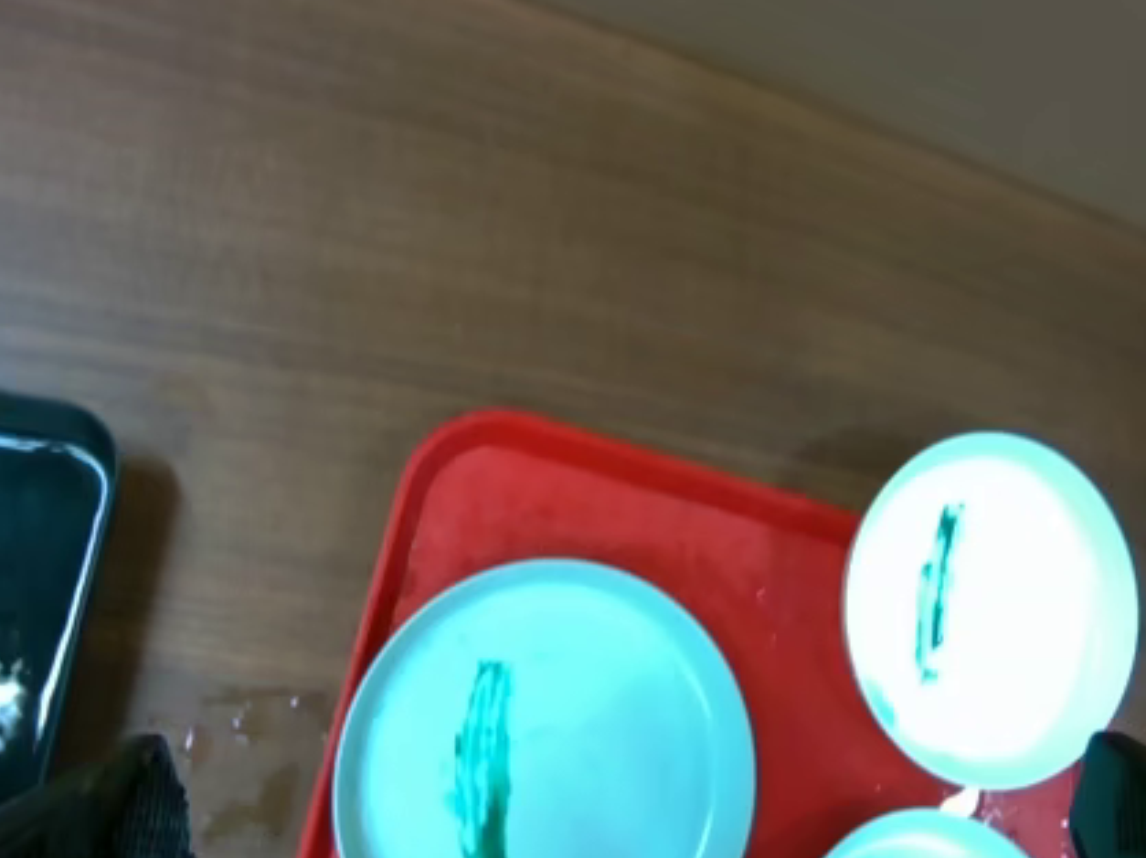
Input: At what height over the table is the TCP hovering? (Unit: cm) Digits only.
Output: 31.3
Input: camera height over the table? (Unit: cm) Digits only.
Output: 40.8
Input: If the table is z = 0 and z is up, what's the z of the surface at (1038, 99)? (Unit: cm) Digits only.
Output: 6.5
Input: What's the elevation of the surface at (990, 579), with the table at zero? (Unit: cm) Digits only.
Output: 1.8
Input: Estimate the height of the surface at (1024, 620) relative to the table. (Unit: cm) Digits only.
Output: 1.6
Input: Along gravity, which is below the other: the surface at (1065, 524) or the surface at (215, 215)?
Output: surface at (215, 215)
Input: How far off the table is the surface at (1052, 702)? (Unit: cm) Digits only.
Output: 1.6
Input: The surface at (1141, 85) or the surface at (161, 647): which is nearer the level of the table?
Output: surface at (161, 647)
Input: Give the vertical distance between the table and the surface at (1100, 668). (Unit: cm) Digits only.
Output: 2.7
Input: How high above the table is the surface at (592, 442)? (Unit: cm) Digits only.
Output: 1.8
